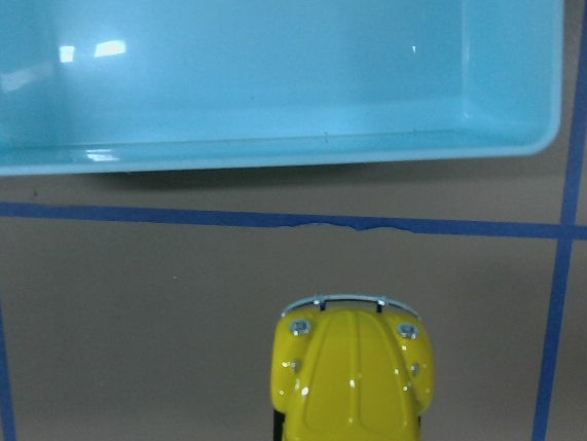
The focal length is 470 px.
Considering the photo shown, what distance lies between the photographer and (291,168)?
31.2 centimetres

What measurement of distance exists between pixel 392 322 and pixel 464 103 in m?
0.189

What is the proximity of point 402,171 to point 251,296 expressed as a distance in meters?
0.133

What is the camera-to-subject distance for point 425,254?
31.8 cm

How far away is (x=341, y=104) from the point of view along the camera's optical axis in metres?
0.302

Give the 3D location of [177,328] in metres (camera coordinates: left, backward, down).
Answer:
(0.082, -0.335, 0.076)

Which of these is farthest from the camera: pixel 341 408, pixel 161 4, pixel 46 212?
pixel 46 212

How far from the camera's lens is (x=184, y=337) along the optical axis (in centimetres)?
33.6

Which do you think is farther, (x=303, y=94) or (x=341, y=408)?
(x=303, y=94)

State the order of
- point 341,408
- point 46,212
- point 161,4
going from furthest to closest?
point 46,212 > point 161,4 > point 341,408

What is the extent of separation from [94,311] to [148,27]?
194mm

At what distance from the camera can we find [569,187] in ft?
1.009

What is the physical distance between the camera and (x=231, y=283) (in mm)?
327

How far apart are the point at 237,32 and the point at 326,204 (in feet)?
0.399

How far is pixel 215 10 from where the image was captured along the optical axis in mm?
295

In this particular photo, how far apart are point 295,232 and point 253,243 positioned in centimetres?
2.9

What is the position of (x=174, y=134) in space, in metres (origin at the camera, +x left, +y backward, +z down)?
(0.077, -0.308, -0.056)

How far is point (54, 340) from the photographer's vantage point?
339 mm

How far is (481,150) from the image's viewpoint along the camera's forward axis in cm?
20.4

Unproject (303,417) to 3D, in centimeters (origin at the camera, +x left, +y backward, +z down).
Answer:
(-0.3, -14.7, 6.2)

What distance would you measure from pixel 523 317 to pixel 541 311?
12mm

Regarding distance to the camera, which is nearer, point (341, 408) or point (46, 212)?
point (341, 408)
